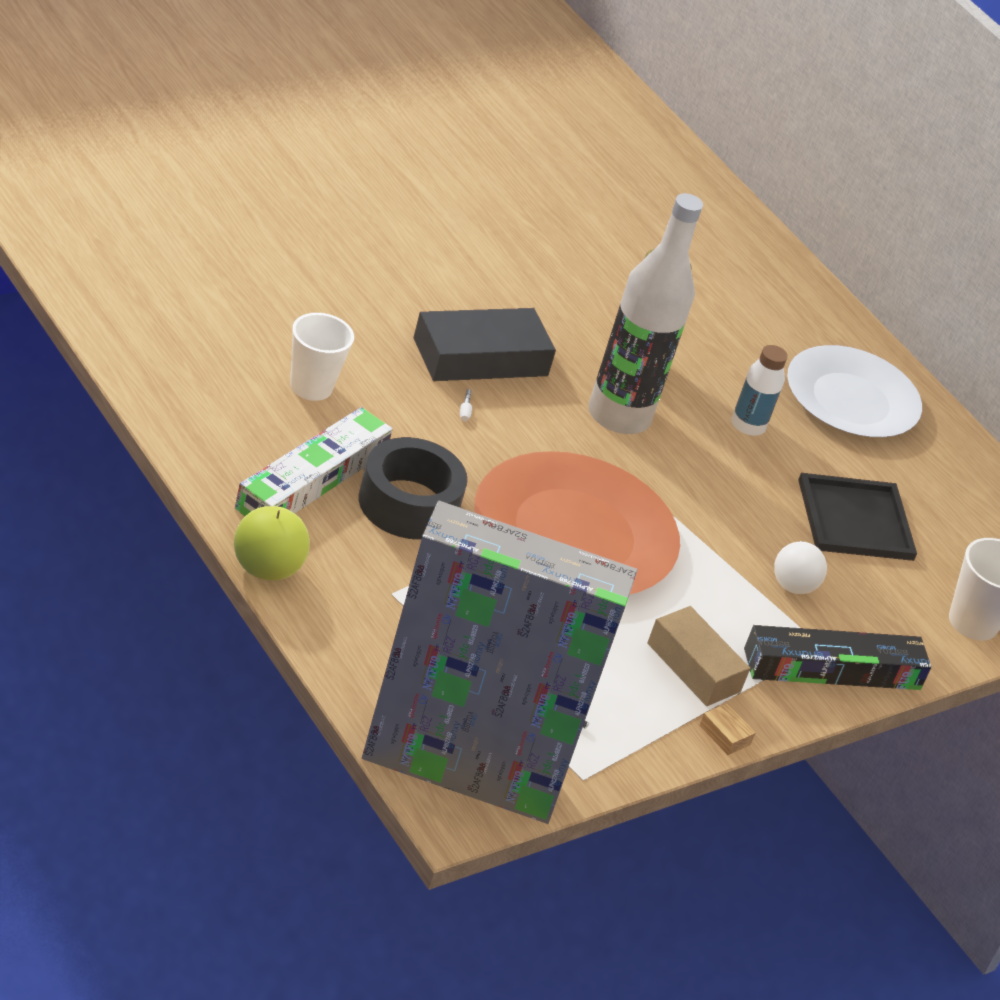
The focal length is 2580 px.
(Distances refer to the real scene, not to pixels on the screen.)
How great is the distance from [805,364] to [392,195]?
1.811 ft

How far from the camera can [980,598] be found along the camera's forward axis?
276.7cm

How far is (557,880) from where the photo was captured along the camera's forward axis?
328.7 centimetres

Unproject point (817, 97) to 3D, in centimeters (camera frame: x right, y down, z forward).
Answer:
(39.8, -50.4, 323.0)

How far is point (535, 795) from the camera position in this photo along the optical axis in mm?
2454

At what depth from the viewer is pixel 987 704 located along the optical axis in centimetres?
320.9

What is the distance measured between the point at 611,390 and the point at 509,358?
0.13 meters

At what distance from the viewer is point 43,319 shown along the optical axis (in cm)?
289.1

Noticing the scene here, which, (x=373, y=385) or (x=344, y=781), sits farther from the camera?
(x=344, y=781)

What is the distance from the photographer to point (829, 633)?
2.71m

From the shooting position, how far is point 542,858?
3309mm

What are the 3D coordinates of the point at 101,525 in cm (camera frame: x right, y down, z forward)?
(-55.4, 3.5, 358.4)

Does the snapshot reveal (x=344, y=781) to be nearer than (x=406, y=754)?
No

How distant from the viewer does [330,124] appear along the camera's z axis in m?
3.28

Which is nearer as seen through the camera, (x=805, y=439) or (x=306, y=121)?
(x=805, y=439)

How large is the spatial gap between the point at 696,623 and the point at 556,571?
0.41 m

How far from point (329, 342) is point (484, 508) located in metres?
0.27
